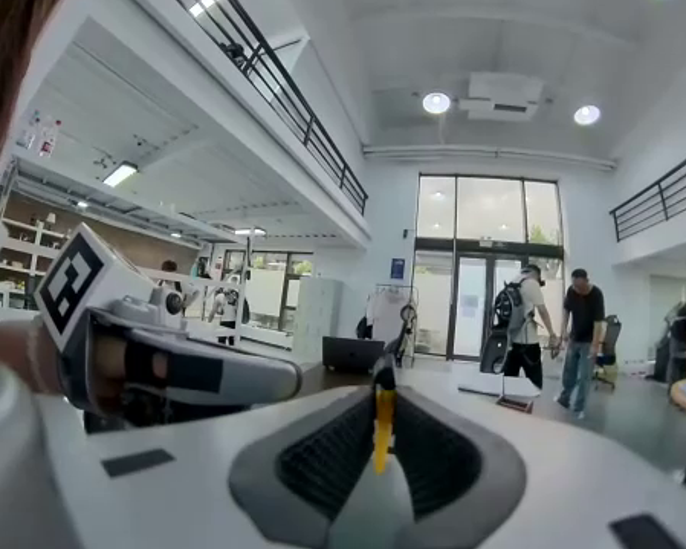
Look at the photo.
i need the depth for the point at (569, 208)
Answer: It's about 3.365 meters away.
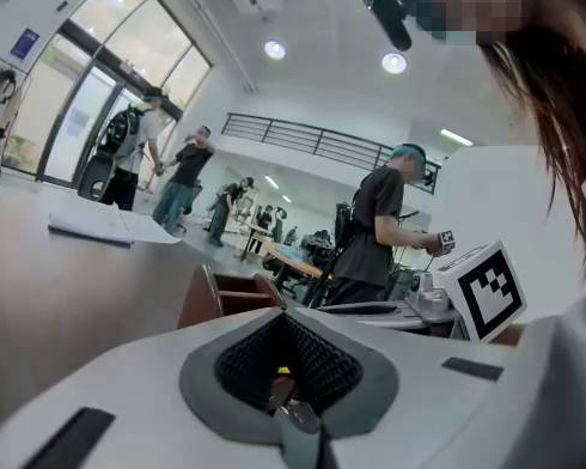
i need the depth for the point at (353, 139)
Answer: It's about 3.866 meters away.
